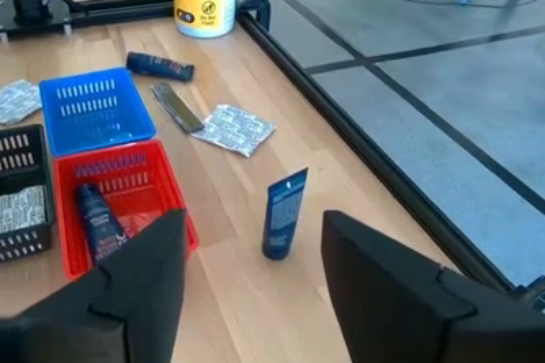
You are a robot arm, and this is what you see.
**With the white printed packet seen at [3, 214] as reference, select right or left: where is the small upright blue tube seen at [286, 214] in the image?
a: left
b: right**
b

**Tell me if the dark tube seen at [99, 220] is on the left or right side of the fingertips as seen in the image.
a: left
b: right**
a

